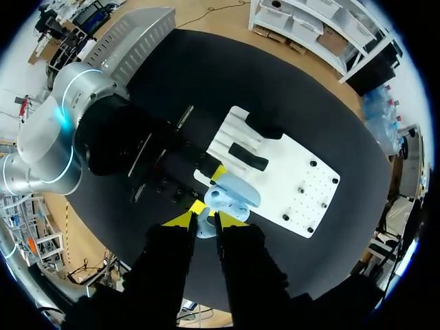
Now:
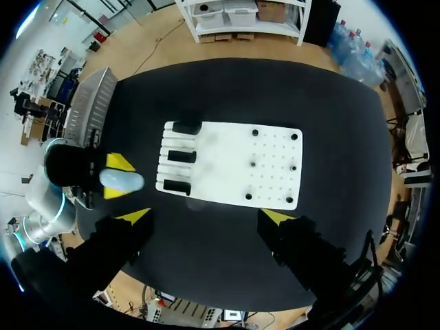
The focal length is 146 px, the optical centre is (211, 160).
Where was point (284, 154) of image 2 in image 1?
[323, 191]
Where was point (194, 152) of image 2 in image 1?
[264, 160]
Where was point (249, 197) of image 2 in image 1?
[287, 219]
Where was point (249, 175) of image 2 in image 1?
[293, 198]
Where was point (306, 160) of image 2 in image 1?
[332, 203]
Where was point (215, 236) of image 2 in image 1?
hidden
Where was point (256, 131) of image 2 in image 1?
[314, 163]
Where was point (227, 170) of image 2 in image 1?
[279, 187]
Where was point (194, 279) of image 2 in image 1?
[191, 275]
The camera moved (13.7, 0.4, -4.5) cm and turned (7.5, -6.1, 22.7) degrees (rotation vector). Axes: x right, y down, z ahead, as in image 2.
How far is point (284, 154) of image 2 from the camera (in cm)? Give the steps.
Same point in image 1: (323, 191)
Lens distortion: too large to triangulate
Depth by eye ≈ 25.1 cm
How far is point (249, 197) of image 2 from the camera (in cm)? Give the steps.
Same point in image 1: (287, 219)
Lens distortion: too large to triangulate
Depth by eye ≈ 25.2 cm
